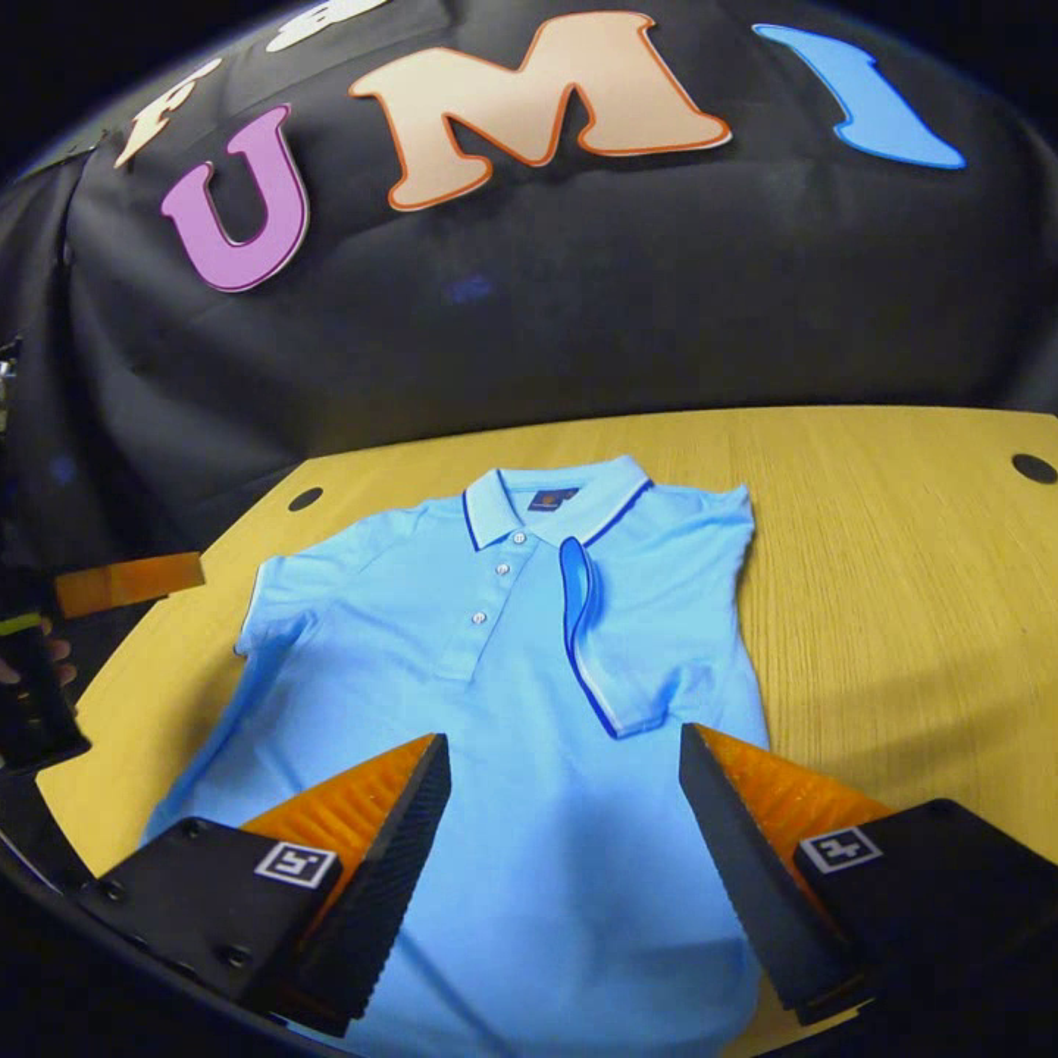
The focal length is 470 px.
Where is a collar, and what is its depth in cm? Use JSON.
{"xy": [607, 482], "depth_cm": 39.5}
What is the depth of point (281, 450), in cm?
63.5
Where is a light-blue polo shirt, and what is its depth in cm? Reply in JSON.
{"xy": [509, 614], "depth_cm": 30.2}
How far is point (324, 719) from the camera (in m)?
0.26
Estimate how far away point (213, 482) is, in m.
0.65
